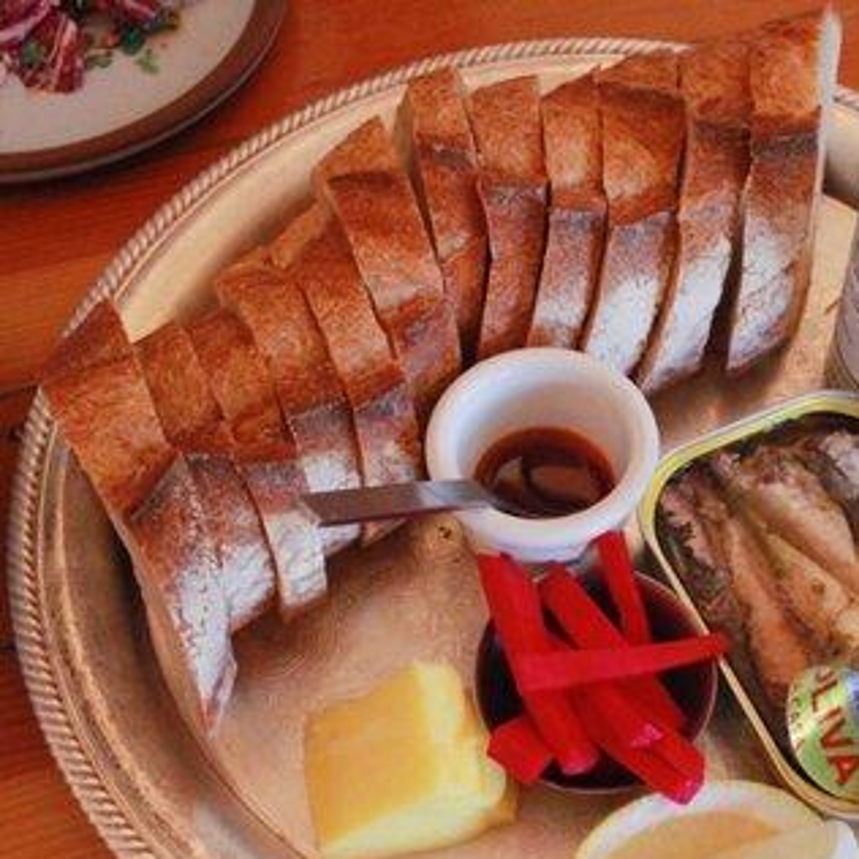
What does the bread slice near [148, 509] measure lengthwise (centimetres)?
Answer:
About 11.0 cm
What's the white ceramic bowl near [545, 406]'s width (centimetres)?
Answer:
About 6.7 cm
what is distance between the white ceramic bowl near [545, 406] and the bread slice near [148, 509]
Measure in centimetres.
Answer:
About 12.7 cm
